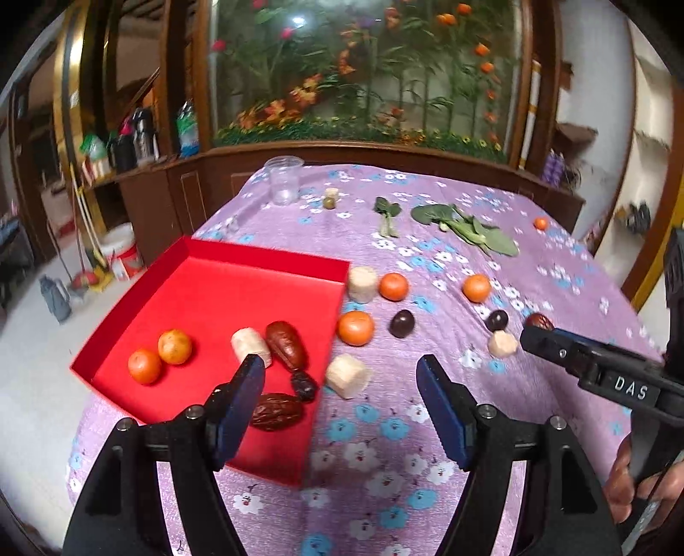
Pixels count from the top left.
Prompt: What's the range from the camera to the point at (428, 245)? A rough figure will do.
Response: The point at (428, 245) sits about 0.40 m away.

Prompt: Relative to the camera, is the point at (248, 141) farther off than the point at (143, 355)?
Response: yes

Prompt: The point at (442, 382) is how far from the camera? A rough figure will do.
Response: Looks like 0.09 m.

Prompt: Let me know the depth of the point at (255, 165). A rough figure will do.
Response: Its depth is about 1.26 m.

